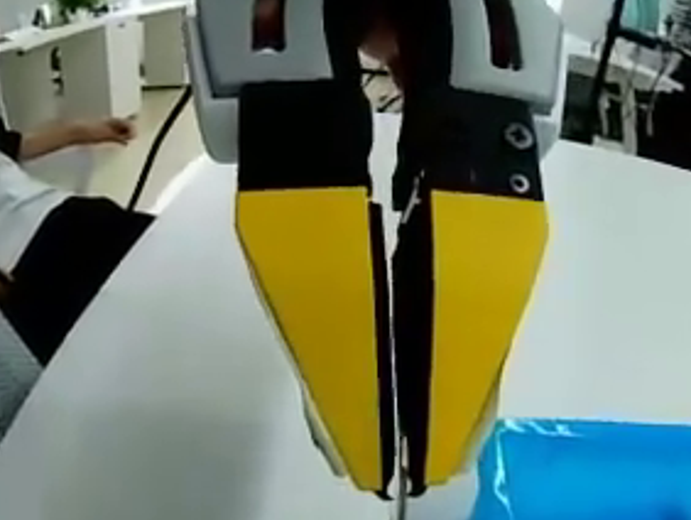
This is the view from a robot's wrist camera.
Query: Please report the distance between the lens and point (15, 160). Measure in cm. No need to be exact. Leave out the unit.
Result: 90
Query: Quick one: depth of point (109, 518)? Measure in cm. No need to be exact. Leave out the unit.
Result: 18
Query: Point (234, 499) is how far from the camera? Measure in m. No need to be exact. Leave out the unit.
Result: 0.19
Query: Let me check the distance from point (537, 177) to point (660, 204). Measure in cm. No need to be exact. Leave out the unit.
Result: 52
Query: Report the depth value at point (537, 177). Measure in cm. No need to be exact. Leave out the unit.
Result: 9
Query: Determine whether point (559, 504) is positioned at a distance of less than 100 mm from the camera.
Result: no
